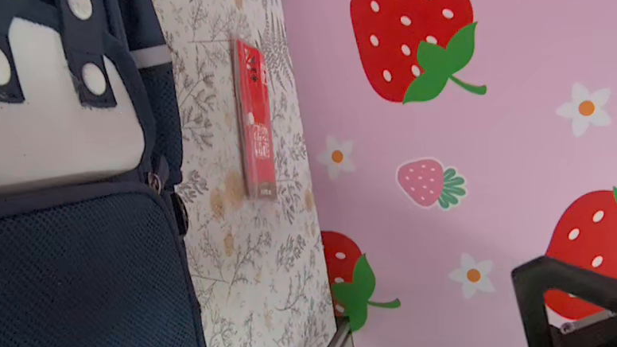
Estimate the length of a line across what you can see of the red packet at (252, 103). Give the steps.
True size ≈ 16.1 cm
Edges: (247, 43), (262, 197)
Size in the image = √((262 − 247)² + (197 − 43)²) = 155 px
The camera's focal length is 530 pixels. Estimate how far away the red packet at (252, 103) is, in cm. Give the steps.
Depth = focal length × true size / size in the image = 530 × 16.1 / 155 = 55.1 cm
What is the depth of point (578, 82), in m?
0.687
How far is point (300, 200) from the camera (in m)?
0.710
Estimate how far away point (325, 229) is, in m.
0.834
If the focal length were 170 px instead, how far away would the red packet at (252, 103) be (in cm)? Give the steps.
Depth = focal length × true size / size in the image = 170 × 16.1 / 155 = 17.7 cm
